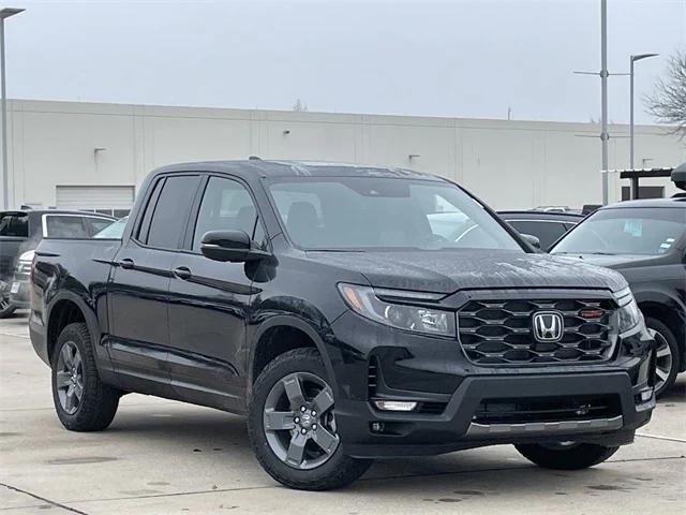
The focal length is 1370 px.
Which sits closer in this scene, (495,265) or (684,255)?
(495,265)

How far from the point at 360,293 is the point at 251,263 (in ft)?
3.41

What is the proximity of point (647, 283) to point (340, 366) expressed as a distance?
4.92m

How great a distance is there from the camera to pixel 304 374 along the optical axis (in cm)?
748

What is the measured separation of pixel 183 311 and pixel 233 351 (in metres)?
0.63

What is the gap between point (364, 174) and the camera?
883cm

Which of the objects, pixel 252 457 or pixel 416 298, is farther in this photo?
pixel 252 457

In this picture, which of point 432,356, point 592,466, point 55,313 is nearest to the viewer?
point 432,356

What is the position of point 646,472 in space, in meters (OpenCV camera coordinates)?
(1.83, 1.29, 8.26)

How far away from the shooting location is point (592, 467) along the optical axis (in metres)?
8.47

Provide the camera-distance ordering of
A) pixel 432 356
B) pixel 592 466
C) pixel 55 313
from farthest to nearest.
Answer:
pixel 55 313 > pixel 592 466 > pixel 432 356

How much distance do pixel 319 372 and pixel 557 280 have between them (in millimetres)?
1385

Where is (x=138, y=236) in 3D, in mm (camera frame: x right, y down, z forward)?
(-1408, -144, 9453)

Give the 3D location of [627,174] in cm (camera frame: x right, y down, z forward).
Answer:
(482, -141, 2322)

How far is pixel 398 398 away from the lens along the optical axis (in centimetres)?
702

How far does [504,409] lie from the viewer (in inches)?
281

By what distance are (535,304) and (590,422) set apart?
0.70 meters

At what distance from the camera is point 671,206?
12.2m

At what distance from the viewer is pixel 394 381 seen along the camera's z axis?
7039 millimetres

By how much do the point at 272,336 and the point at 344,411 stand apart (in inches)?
34.8

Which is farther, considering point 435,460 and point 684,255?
point 684,255

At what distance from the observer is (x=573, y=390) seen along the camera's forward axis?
7.20m

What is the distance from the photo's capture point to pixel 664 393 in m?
11.7
